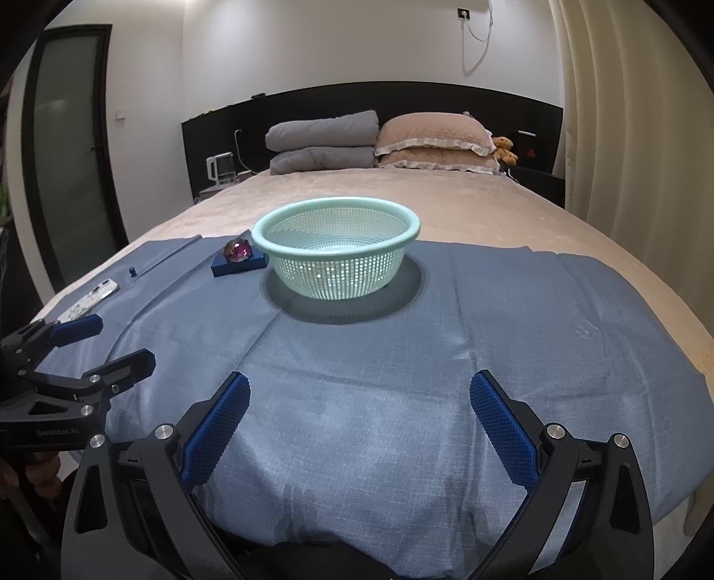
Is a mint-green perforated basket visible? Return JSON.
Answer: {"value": true}
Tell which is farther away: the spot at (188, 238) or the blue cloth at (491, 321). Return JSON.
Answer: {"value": "spot at (188, 238)"}
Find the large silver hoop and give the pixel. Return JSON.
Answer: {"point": null}
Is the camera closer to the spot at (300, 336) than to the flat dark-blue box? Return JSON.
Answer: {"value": true}
